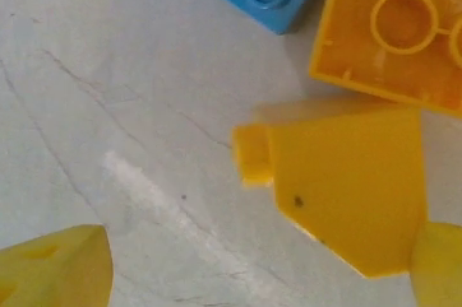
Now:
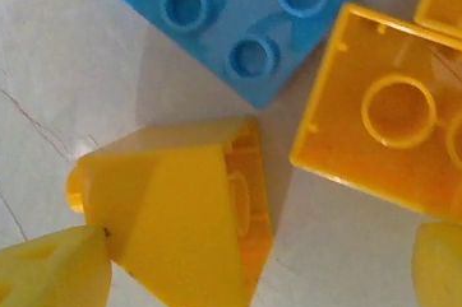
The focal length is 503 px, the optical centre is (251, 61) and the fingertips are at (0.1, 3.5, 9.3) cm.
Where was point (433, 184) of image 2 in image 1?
[441, 85]
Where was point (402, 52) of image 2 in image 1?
out of view
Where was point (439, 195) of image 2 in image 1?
[448, 97]
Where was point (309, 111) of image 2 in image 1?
[322, 28]
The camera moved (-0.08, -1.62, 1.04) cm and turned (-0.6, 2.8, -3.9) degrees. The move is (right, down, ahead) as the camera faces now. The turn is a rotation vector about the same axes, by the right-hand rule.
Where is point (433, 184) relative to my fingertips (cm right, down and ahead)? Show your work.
Match in image 1: (441, 85)
Lens distortion: small
Without the rotation = (441, 85) rotated by (0.6, -2.8, 3.9) degrees = (411, 91)
Shift in y = 91 - 184 = -93 px
Pixels from centre = 91 - 61 = 30 px
Depth = (focal length * move down - pixels from centre * move ahead) / shift = (503 * (-1.62) - 30 * 1.04) / (-93) = (-814.86 - 31.2) / (-93) = -846.06 / (-93) = 9.1 cm
Right of the camera = (x - centre x) * depth / focal length = (433 - 251) * 9.1 / 503 = 3.3 cm
Down from the camera = (y - centre y) * depth / focal length = (184 - 61) * 9.1 / 503 = 2.2 cm
From the fingertips = (right, down, depth) - fingertips = (3.3, 2.2, 9.1) - (0.1, 3.5, 9.3) = (3.2, -1.3, -0.2) cm
Between the fingers? maybe
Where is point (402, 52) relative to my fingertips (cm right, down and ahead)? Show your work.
Match in image 1: out of view, so can't triangulate
Depth by eye ~ 9.5 cm
Right of the camera = (x - centre x) * depth / focal length = (402 - 251) * 9.5 / 503 = 2.9 cm
Down from the camera = (y - centre y) * depth / focal length = (52 - 61) * 9.5 / 503 = -0.2 cm
From the fingertips = (right, down, depth) - fingertips = (2.9, -0.2, 9.5) - (0.1, 3.5, 9.3) = (2.8, -3.7, 0.2) cm
Between the fingers? no
